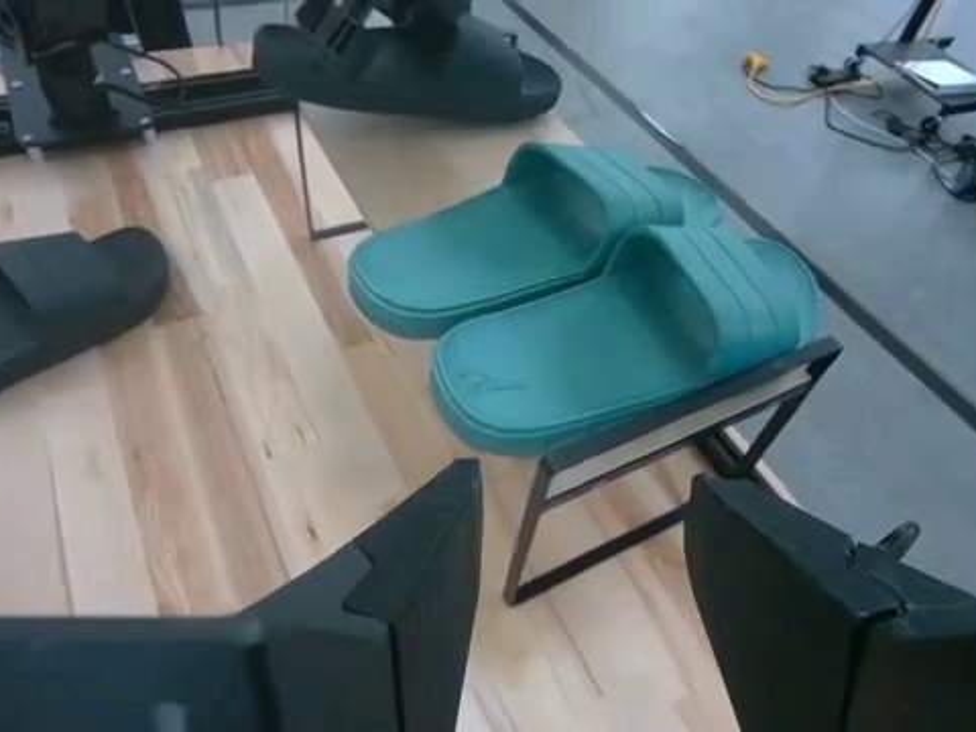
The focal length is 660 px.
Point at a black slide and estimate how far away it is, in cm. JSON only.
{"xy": [68, 291], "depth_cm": 49.9}
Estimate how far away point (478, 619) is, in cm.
43.5
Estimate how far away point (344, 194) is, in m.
0.697
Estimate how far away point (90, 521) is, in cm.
44.1
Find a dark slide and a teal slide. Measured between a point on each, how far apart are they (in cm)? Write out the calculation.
Dark slide: at (462, 78), depth ≈ 49.2 cm
Teal slide: at (515, 245), depth ≈ 41.3 cm
Difference across the image ≈ 14.5 cm
Depth difference = 49.2 - 41.3 = 7.9 cm
Total distance = sqrt(difference across the image^2 + depth difference^2) = sqrt(14.5^2 + 7.9^2) = 16.5 cm
